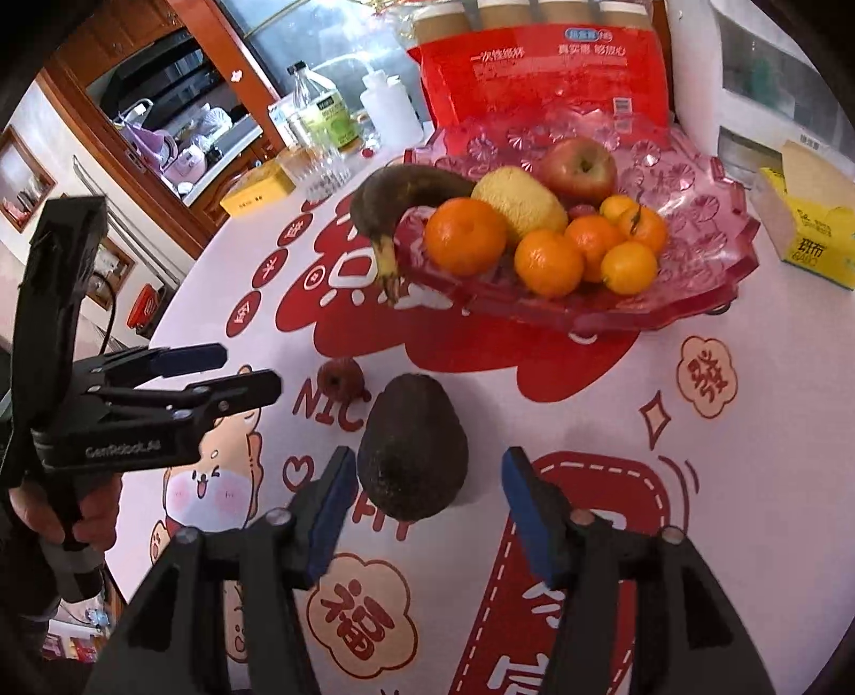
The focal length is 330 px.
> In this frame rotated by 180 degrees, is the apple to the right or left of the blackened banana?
left
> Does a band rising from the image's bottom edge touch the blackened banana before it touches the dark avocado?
no
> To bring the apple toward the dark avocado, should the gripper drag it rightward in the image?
no
